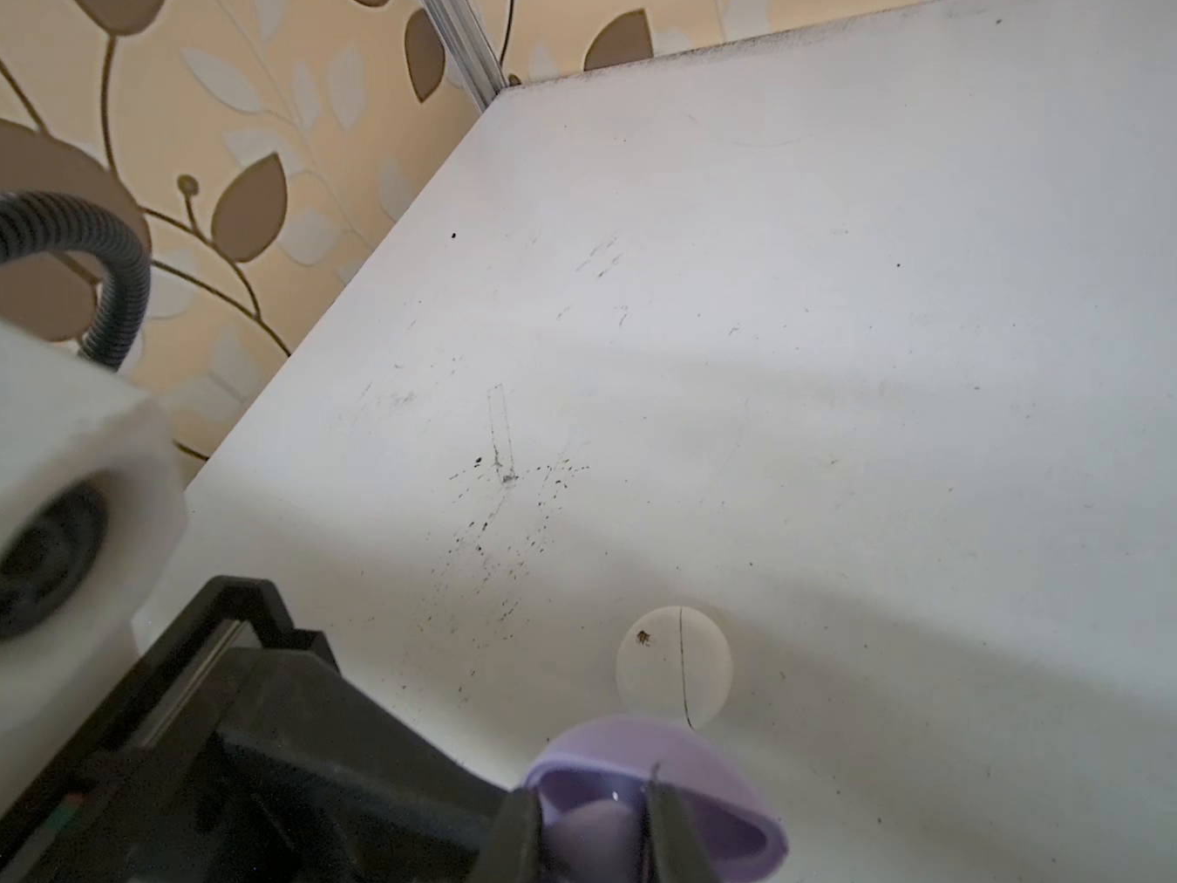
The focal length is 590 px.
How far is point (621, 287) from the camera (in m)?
0.416
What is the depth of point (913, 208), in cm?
34.2
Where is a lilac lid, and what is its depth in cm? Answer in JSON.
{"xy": [665, 748], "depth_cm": 10.6}
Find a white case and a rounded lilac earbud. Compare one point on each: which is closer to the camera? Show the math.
White case: pixel (676, 667), depth ≈ 24.0 cm
Rounded lilac earbud: pixel (584, 839), depth ≈ 9.2 cm
Depths: 9.2 < 24.0
Closer to the camera: rounded lilac earbud
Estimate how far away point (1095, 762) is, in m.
0.190
